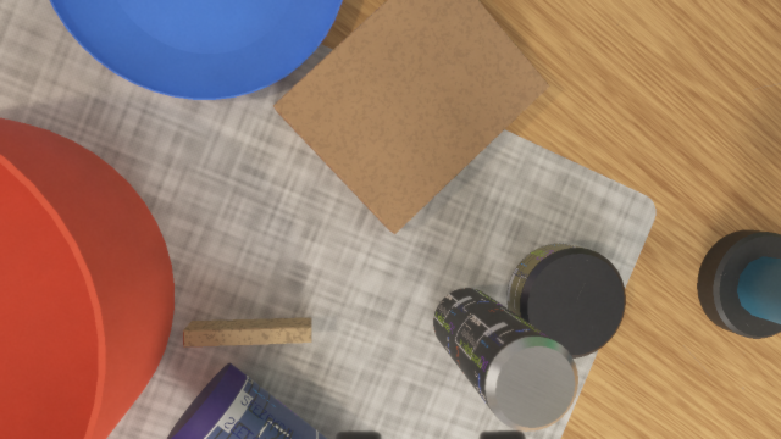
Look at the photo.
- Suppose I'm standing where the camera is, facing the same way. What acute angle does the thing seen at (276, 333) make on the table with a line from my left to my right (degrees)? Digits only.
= 0
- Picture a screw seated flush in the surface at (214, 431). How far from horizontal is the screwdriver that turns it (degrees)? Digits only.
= 82
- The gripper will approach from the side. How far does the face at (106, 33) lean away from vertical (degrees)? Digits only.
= 69
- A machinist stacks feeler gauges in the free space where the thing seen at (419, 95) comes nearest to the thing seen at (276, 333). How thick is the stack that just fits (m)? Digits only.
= 0.088
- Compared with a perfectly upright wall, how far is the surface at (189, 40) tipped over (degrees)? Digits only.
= 90
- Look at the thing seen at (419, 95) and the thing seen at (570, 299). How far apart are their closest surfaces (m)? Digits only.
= 0.091
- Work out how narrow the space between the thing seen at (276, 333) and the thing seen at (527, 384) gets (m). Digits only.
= 0.093
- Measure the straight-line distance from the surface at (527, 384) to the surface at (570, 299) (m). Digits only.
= 0.126
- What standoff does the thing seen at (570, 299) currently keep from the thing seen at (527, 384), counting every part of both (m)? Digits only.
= 0.009
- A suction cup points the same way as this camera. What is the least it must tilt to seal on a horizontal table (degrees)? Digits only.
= 9
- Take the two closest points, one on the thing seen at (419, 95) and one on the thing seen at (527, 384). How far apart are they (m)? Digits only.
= 0.068
